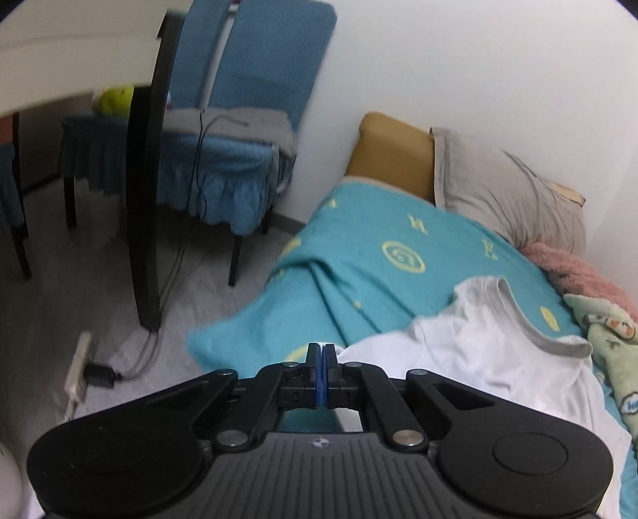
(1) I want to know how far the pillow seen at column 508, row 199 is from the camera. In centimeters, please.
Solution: approximately 74.8 cm
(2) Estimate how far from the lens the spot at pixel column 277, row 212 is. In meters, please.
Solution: approximately 1.191 m
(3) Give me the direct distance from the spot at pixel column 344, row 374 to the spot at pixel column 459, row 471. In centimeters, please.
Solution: approximately 6.6 cm
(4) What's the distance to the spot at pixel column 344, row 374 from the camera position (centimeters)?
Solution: approximately 10.6 cm
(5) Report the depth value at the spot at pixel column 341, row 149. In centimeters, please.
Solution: approximately 102.7 cm
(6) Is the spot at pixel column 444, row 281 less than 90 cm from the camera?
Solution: yes
